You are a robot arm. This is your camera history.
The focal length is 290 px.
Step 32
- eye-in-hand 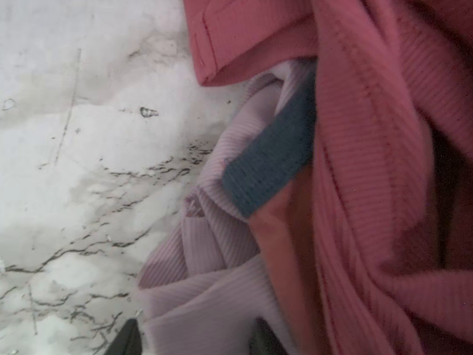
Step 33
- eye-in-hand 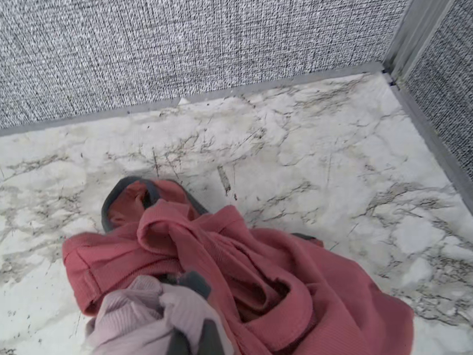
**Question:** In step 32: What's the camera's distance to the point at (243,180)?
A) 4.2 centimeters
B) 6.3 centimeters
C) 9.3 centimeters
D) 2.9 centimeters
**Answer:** C

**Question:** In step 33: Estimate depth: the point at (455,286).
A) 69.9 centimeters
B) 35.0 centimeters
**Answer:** B

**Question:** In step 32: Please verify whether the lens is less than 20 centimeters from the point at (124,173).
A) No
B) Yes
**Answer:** B

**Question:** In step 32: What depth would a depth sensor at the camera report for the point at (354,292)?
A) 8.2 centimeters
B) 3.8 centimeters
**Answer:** A

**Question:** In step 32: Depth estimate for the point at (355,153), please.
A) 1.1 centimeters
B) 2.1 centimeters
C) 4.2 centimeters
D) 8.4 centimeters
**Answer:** D

